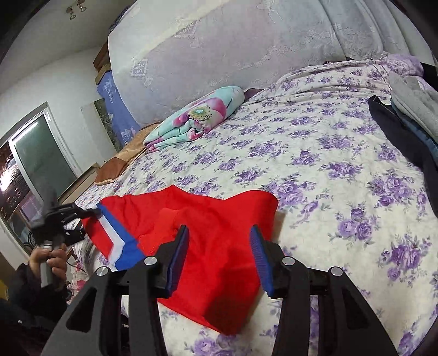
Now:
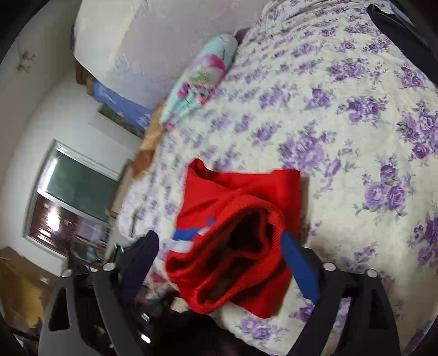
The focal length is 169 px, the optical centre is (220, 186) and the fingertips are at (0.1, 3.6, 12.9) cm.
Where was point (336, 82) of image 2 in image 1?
[323, 149]
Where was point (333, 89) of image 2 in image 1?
[319, 154]
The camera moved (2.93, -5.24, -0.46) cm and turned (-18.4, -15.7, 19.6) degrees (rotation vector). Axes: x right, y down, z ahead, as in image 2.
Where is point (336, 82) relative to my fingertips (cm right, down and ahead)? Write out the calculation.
In image 1: (323, 149)
Lens distortion: too large to triangulate
Estimated depth ≈ 16.4 cm
Right of the camera ≈ 16.7 cm
Down from the camera ≈ -15.0 cm
Offset = (right, down, depth) − fingertips = (16.7, -15.0, 16.4) − (0.1, 3.6, 12.9) = (16.6, -18.6, 3.5) cm
Between the fingers? no
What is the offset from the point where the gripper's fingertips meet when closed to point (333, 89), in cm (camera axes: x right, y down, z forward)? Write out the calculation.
In image 1: (319, 154)
Lens distortion: too large to triangulate
Estimated depth ≈ 16.6 cm
Right of the camera ≈ 15.7 cm
Down from the camera ≈ -13.5 cm
Offset = (right, down, depth) − fingertips = (15.7, -13.5, 16.6) − (0.1, 3.6, 12.9) = (15.6, -17.1, 3.7) cm
Between the fingers? no
